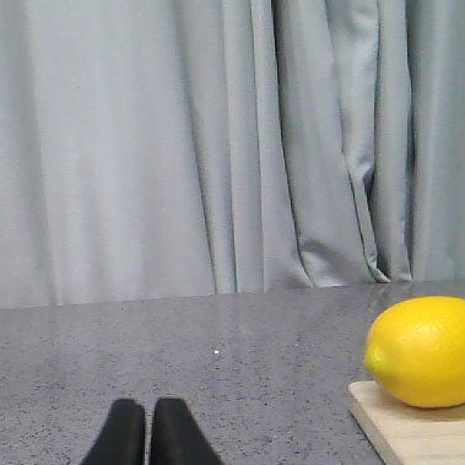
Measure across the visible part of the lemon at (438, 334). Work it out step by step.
Physical size ≈ 6.5 cm
Edges: (438, 296), (438, 407)
Size in the image = 407 - 296 = 111 px
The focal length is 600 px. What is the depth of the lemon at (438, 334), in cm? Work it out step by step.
Distance = focal length × physical size / size in the image = 600 × 6.5 / 111 = 35.1 cm
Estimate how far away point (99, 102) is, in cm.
70.7
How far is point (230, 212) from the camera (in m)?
0.724
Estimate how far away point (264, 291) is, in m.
0.734
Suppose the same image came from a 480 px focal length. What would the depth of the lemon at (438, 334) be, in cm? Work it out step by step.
Distance = focal length × physical size / size in the image = 480 × 6.5 / 111 = 28.1 cm
